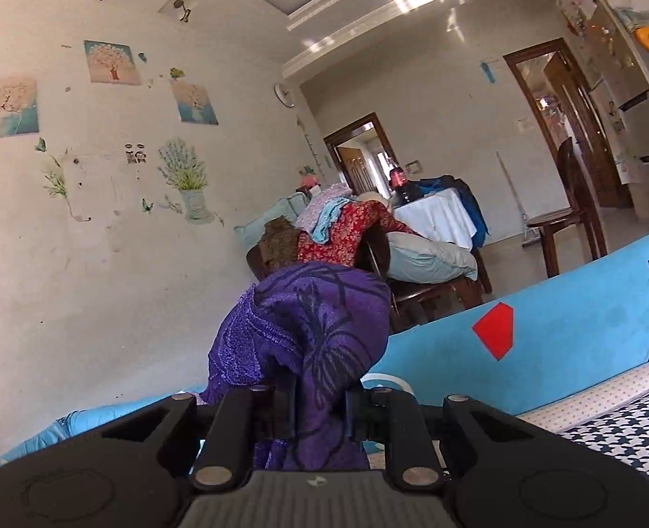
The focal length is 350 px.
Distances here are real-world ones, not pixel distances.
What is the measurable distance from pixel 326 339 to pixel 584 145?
4.617 meters

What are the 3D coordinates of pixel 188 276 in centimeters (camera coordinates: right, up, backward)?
(-59.5, -5.0, -147.0)

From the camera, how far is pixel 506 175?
365.2 cm

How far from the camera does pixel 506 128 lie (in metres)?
3.532

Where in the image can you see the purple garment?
[309, 320]

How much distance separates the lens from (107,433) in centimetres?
6.3

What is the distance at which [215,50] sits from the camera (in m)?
2.259

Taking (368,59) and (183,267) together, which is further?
(368,59)

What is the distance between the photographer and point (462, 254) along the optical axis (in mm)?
1332

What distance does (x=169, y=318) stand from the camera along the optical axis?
4.300 feet

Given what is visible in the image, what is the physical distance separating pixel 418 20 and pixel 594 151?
8.076ft

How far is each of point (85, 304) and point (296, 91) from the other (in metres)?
2.981

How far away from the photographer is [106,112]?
1297 mm

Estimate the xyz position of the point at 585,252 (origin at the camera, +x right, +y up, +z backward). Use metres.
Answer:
(2.753, 0.170, -2.972)

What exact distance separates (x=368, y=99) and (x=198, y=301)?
11.701ft

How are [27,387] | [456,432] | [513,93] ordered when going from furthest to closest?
[513,93] → [27,387] → [456,432]

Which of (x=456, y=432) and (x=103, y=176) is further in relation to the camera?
(x=103, y=176)

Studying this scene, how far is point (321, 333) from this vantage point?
0.373 ft
